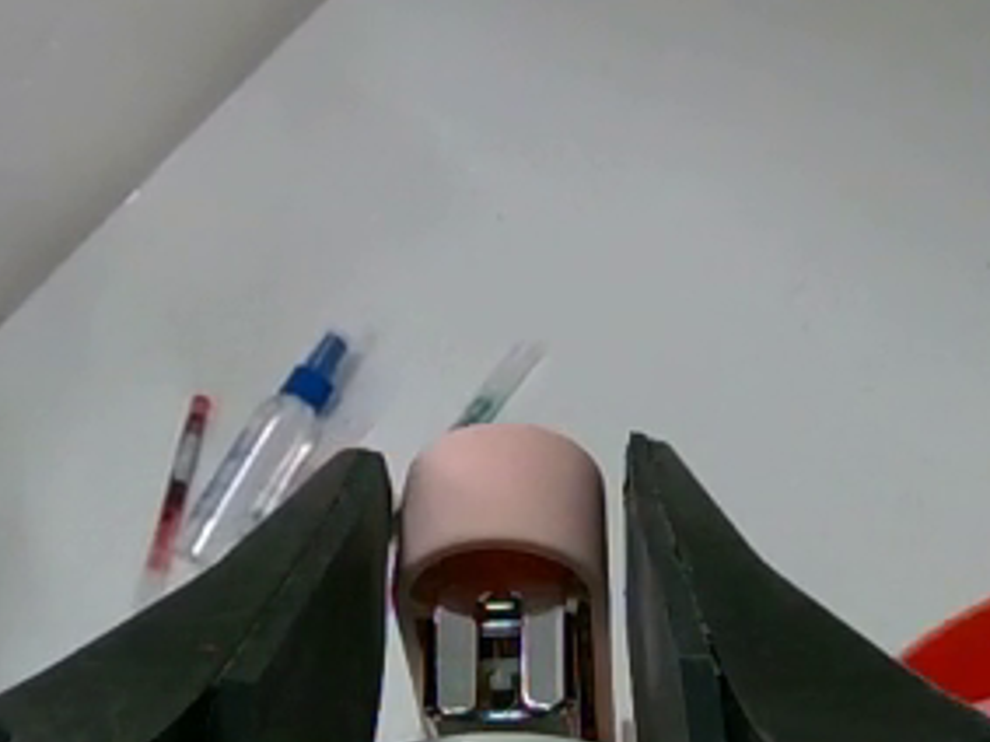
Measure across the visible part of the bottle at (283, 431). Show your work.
Actual size ≈ 12.6 cm
Opposite edges: (191, 565), (345, 344)
Size in pixels = √((345 − 191)² + (565 − 344)²) = 269 px
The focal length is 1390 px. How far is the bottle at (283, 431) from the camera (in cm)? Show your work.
Distance = focal length × actual size / size in pixels = 1390 × 12.6 / 269 = 65.1 cm
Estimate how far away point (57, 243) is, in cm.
104.5
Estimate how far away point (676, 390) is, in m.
0.54
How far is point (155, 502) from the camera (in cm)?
72.9
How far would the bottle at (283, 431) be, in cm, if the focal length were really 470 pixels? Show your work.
Distance = focal length × actual size / size in pixels = 470 × 12.6 / 269 = 22.0 cm
